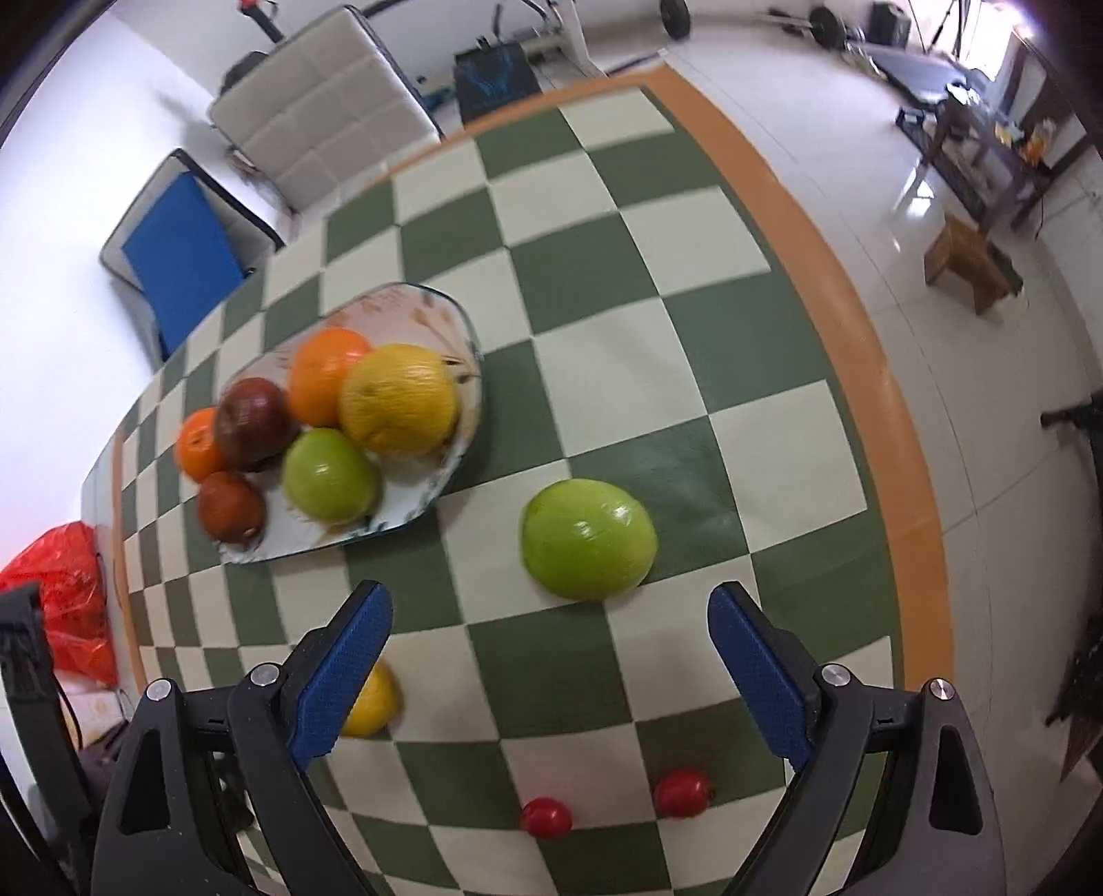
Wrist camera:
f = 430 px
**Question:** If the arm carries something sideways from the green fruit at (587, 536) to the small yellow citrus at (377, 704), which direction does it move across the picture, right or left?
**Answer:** left

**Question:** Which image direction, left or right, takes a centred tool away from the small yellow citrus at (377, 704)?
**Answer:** right

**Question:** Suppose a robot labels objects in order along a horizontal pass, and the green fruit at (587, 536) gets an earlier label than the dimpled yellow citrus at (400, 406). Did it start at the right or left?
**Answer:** right

